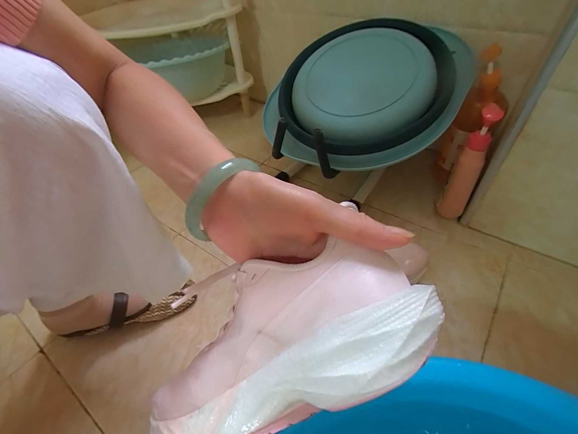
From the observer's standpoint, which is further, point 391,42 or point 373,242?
point 391,42

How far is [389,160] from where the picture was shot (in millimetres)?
514

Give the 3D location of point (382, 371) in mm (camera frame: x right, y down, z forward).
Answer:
(46, 77, 142)

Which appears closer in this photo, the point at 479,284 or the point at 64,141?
the point at 64,141

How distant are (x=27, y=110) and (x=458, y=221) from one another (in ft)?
2.235

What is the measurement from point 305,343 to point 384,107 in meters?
0.464

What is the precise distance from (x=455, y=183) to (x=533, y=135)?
15.0 centimetres

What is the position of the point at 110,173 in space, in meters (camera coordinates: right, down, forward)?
(-0.146, -0.035, 0.235)

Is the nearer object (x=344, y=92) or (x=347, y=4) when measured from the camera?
(x=344, y=92)

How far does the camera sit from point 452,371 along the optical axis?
266 mm

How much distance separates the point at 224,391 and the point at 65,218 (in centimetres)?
18.6

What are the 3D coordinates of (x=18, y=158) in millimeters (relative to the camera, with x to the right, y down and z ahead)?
(-177, -38, 188)

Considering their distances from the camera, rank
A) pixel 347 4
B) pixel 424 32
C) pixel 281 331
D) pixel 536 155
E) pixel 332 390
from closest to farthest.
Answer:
pixel 332 390 < pixel 281 331 < pixel 536 155 < pixel 424 32 < pixel 347 4

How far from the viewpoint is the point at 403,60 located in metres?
0.553

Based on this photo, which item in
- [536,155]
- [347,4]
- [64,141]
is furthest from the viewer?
[347,4]

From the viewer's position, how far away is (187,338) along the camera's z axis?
0.489m

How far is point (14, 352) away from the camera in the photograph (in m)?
0.483

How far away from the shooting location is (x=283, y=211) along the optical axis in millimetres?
173

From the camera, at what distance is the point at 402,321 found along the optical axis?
0.148 metres

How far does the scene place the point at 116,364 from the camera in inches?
18.16

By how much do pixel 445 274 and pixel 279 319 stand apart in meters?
0.455

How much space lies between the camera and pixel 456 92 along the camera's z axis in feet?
1.978

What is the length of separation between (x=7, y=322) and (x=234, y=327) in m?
0.589
